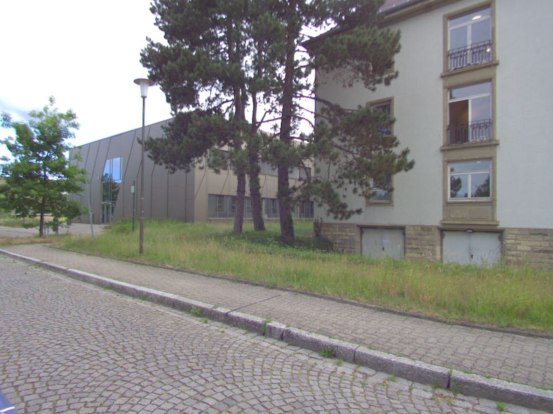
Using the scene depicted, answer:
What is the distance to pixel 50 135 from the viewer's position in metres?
18.4

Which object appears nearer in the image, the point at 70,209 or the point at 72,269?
the point at 72,269

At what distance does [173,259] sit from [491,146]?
1459 cm

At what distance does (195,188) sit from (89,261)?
62.7 feet

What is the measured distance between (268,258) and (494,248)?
463 inches

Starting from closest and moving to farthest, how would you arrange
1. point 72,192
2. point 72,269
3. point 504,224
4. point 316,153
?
point 72,269 < point 316,153 < point 504,224 < point 72,192

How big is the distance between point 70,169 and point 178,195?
454 inches

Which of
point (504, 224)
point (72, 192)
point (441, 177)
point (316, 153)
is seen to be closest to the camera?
point (316, 153)

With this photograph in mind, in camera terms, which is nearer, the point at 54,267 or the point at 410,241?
the point at 54,267

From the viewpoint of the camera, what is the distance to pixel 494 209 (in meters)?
16.0

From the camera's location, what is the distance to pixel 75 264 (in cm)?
978

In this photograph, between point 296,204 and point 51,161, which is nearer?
point 296,204

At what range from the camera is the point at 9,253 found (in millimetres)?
12518

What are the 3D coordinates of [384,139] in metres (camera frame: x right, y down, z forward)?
(4.86, -2.98, 16.06)

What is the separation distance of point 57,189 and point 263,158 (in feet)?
46.7

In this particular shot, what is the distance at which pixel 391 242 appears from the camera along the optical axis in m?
19.2

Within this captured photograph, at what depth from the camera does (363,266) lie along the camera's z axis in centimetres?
957

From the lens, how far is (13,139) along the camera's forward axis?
18.0 metres

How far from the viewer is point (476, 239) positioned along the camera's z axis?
1680 centimetres

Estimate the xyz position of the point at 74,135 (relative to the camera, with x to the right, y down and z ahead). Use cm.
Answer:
(-1085, -372, 1812)

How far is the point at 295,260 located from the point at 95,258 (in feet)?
21.2

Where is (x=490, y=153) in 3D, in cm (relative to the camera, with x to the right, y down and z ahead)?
(953, -231, 1618)

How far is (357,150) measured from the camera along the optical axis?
58.1ft
